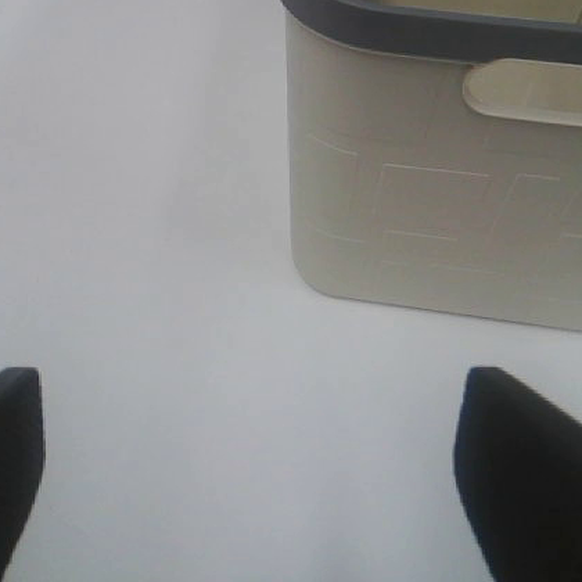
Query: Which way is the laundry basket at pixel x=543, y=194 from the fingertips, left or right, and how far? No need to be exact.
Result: It's 14 cm right.
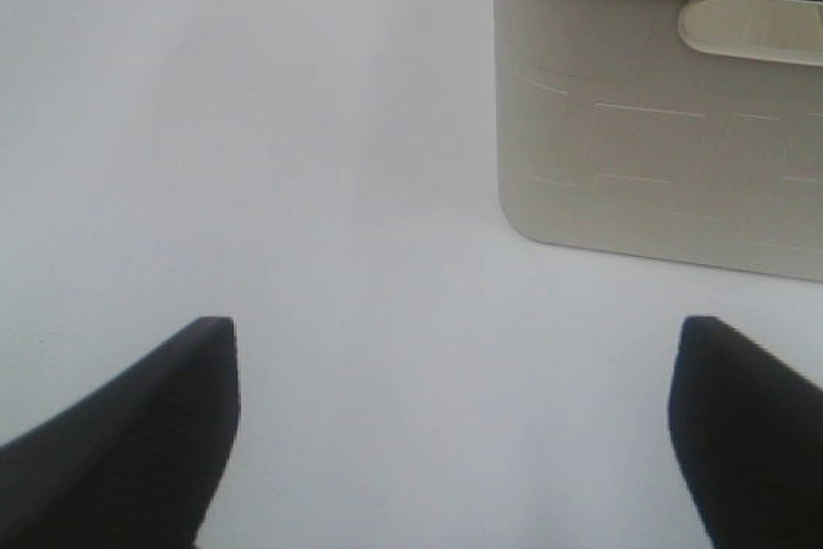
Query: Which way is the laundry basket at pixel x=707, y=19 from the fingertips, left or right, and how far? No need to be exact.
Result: It's 10 cm right.
